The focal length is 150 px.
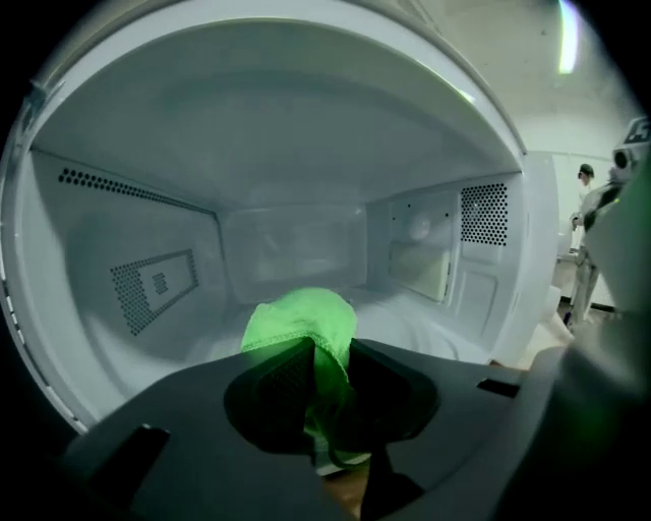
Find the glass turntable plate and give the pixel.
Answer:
(437, 328)

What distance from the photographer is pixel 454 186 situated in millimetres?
127

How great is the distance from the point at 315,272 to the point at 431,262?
0.201 metres

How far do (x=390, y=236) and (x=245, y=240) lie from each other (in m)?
0.247

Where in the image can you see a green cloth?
[301, 317]

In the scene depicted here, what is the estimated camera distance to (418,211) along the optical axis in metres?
0.180

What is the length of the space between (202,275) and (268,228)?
0.130 meters

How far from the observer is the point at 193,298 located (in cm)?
15.5

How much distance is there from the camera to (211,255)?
0.206 meters

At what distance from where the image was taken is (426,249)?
0.579 feet

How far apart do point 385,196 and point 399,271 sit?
0.125 metres

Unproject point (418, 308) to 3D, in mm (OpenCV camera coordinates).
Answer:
(130, 68, 194)

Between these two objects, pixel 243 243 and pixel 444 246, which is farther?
pixel 243 243

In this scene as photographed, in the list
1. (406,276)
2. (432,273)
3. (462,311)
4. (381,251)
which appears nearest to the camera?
(462,311)

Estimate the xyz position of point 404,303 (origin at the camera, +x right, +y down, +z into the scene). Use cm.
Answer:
(11.8, 6.6, 21.6)

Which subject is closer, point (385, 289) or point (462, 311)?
point (462, 311)

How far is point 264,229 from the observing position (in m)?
0.257

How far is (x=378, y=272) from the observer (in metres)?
0.282

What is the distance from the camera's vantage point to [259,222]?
0.251m
